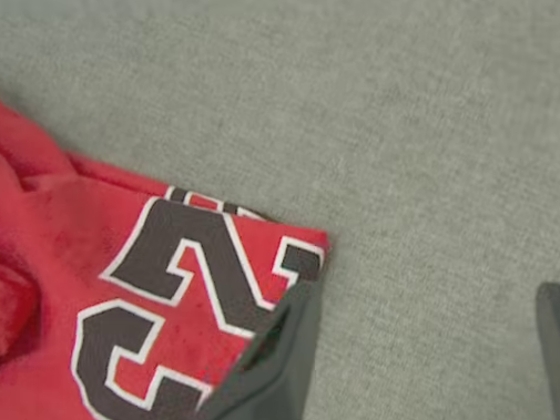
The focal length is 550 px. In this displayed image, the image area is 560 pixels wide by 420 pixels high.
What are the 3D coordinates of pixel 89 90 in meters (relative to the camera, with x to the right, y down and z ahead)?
(-0.085, -0.055, 0.287)

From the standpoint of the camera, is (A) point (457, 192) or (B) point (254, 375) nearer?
(B) point (254, 375)

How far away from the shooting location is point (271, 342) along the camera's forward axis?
0.091 meters

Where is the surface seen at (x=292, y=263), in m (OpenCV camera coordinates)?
(0.005, 0.020, 0.212)

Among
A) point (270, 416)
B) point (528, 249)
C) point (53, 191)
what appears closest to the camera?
point (270, 416)

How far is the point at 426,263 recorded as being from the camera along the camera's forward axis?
20.8cm

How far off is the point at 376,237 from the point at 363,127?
4.8cm

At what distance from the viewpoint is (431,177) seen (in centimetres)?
21.7

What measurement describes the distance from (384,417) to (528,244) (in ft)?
0.288

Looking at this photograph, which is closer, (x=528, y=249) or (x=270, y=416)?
(x=270, y=416)

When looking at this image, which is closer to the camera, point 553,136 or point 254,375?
point 254,375

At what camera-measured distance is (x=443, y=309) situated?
20.1 centimetres

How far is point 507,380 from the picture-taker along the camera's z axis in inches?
7.33

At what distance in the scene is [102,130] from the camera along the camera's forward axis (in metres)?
0.278

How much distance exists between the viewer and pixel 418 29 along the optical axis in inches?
9.42

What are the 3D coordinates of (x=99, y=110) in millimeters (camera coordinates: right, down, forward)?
(-80, -45, 281)

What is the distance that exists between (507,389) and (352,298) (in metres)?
0.070

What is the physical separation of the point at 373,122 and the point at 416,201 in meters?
0.040

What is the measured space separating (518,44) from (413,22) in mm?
47

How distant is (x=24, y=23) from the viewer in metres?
0.314

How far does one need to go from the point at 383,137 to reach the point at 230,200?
7.0 centimetres

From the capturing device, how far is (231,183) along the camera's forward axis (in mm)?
247

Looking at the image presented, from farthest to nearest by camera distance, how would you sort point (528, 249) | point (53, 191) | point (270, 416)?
1. point (53, 191)
2. point (528, 249)
3. point (270, 416)
